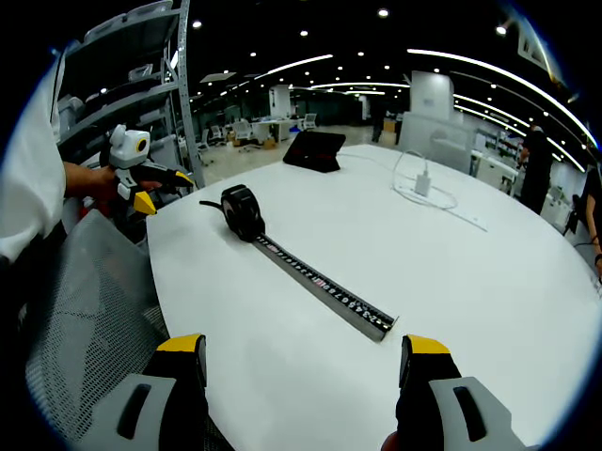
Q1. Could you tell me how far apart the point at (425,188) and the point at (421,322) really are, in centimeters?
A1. 39.2 centimeters

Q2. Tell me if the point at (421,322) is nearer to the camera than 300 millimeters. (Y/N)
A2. Y

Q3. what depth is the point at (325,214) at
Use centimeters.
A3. 37.7 centimeters

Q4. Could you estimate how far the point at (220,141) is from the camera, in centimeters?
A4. 482.8 centimeters

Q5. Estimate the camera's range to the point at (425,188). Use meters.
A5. 0.447 meters

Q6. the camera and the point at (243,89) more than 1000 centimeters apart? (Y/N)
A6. N

